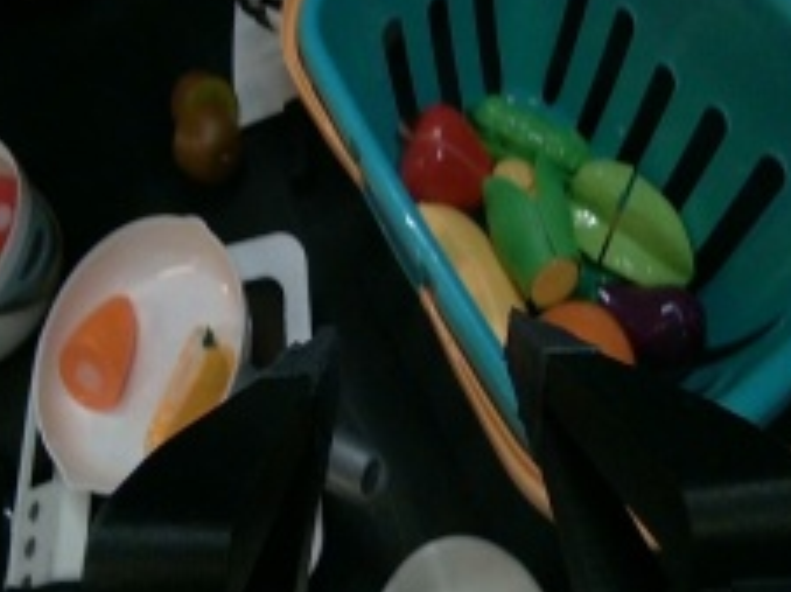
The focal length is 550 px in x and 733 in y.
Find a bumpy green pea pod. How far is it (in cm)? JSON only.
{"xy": [505, 127], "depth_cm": 35.4}
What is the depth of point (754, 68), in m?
0.25
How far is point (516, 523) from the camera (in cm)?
28.9
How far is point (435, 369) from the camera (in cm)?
32.5
